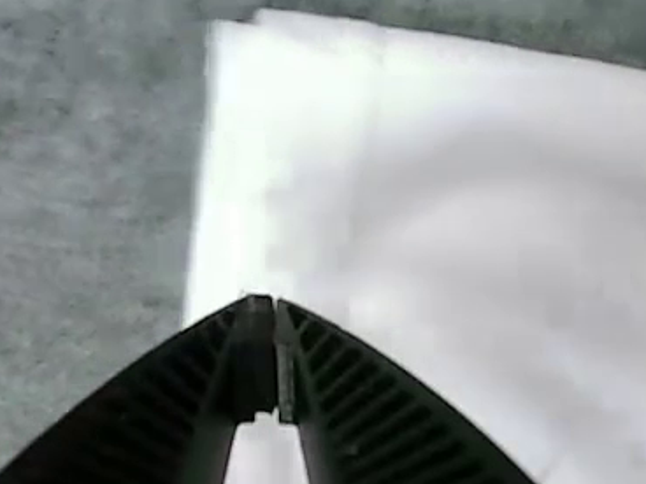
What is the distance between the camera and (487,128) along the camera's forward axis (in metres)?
0.136

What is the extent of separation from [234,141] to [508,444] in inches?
3.09

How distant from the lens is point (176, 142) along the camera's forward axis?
13.6 centimetres

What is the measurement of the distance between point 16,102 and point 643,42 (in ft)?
0.346

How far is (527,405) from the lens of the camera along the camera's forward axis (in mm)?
155

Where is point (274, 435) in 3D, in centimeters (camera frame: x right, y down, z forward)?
(-0.9, 3.7, 15.5)

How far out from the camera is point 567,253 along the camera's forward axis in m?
0.144

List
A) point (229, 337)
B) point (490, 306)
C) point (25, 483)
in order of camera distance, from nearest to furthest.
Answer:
point (25, 483)
point (229, 337)
point (490, 306)

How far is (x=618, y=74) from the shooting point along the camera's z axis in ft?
0.438

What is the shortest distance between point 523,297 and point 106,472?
0.275 feet

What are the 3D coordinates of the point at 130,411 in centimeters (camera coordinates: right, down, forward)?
(-2.4, 2.1, 10.1)

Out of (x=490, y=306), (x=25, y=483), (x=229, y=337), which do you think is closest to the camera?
(x=25, y=483)

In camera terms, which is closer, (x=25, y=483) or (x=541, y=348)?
(x=25, y=483)

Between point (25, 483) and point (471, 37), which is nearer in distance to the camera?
point (25, 483)

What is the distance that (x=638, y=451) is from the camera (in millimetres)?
159

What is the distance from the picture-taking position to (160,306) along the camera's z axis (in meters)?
0.146

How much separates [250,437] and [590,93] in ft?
0.288

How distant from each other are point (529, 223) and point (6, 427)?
4.10 inches

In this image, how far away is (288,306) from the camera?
0.124 meters

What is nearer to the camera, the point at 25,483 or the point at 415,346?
the point at 25,483

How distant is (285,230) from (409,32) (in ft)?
0.132

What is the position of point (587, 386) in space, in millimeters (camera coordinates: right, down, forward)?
(49, 27, 154)

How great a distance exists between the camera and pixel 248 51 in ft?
0.429
